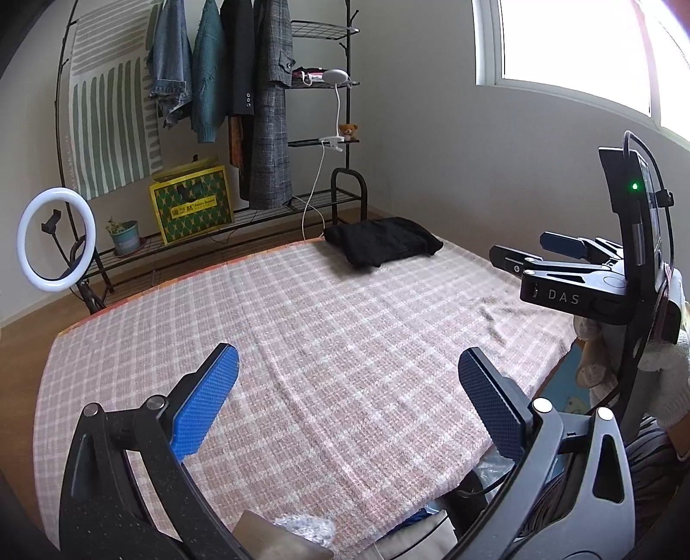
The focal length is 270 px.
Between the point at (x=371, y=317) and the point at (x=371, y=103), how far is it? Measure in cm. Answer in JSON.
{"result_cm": 160.8}
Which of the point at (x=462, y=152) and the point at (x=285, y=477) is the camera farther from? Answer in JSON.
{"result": "point at (x=462, y=152)"}
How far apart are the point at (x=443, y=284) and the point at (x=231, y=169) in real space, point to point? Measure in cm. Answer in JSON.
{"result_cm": 107.7}
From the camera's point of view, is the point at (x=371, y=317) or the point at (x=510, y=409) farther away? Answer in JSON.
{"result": "point at (x=371, y=317)"}
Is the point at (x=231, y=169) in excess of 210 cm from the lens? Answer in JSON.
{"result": false}
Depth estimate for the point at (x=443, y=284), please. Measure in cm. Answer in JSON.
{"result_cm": 54.4}
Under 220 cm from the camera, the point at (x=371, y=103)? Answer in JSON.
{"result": true}
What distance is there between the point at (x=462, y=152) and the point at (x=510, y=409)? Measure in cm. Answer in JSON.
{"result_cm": 132.2}
